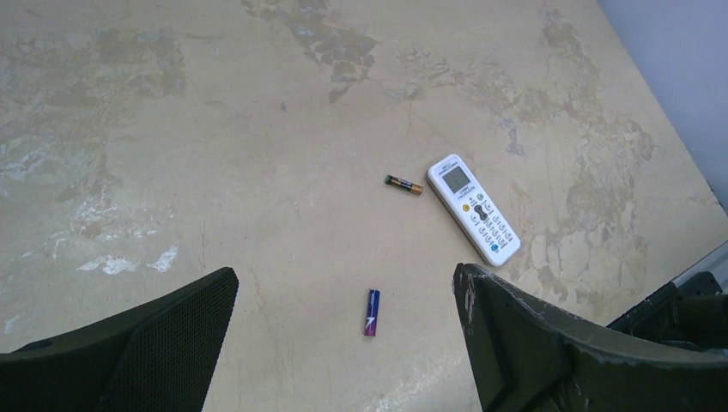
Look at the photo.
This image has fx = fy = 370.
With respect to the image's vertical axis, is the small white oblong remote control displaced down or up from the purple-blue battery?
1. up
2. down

1.

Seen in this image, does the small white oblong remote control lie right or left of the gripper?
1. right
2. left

1.

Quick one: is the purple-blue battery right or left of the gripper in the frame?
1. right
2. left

1.

